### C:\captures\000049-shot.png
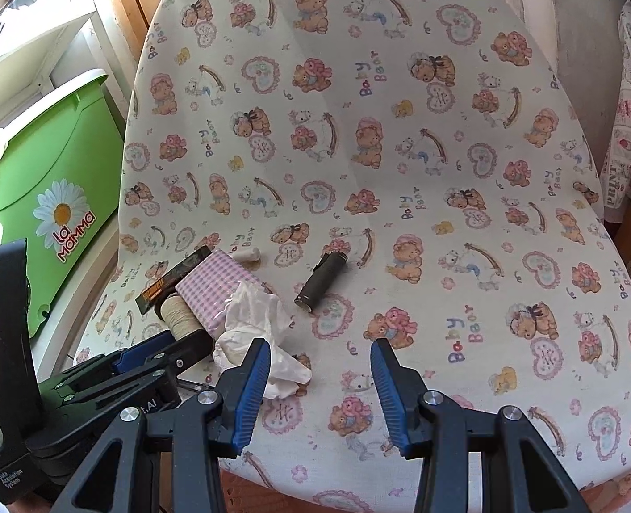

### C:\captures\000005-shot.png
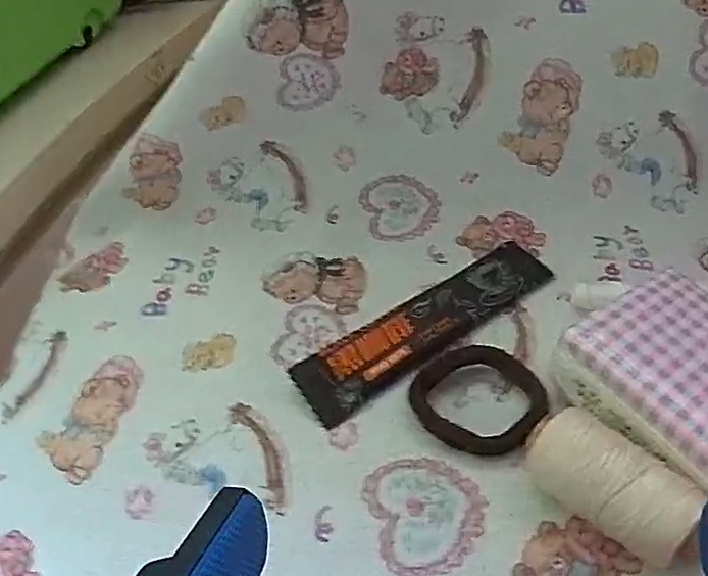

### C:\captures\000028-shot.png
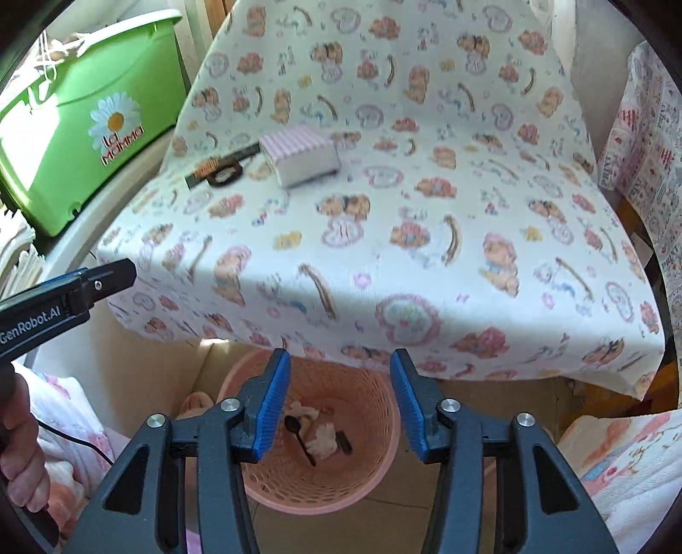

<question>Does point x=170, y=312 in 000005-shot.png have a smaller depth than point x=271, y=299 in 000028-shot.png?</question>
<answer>no</answer>
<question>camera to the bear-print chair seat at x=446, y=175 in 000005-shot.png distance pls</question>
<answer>around 255 millimetres</answer>
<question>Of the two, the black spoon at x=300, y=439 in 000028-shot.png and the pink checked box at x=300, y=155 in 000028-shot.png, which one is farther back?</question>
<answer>the black spoon</answer>
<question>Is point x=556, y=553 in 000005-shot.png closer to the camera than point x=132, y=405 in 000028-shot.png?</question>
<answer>yes</answer>
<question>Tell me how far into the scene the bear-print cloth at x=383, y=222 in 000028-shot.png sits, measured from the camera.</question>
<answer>around 161 millimetres</answer>
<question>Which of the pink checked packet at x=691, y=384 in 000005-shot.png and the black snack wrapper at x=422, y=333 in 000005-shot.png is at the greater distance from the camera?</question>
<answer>the black snack wrapper</answer>
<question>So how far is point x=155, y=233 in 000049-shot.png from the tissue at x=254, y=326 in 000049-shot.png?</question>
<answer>around 251 millimetres</answer>
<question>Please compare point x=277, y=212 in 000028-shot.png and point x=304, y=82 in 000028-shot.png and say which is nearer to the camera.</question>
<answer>point x=277, y=212 in 000028-shot.png</answer>
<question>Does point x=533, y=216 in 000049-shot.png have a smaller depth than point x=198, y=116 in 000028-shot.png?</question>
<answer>yes</answer>
